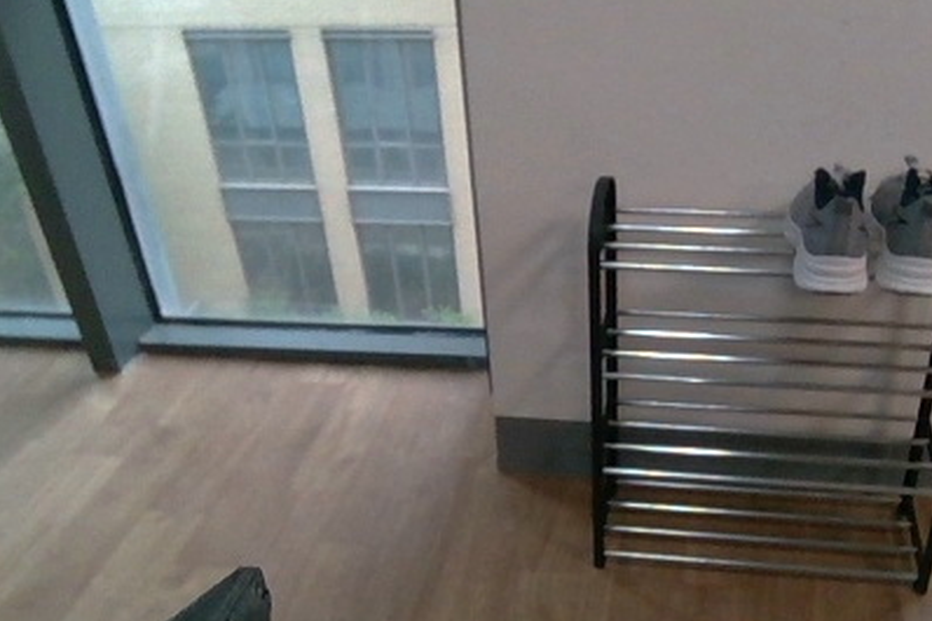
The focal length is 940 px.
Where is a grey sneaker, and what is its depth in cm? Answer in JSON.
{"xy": [827, 219], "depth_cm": 104.2}
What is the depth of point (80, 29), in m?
1.525
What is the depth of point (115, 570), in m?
1.278
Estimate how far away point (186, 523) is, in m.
1.348
